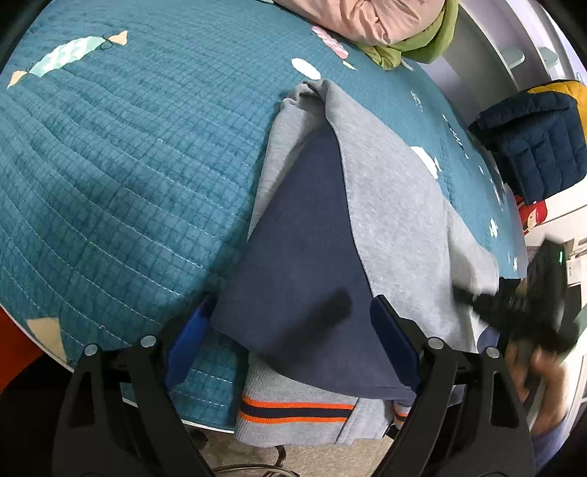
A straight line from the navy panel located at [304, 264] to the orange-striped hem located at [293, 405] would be 8.6 cm long.
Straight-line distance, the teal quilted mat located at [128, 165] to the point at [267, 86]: 14.5 cm.
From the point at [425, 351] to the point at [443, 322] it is 16.0 cm.
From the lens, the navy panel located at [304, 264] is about 12.0 cm away.
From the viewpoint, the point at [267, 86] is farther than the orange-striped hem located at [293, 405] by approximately 7.4 cm.
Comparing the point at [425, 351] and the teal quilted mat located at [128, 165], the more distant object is the teal quilted mat located at [128, 165].
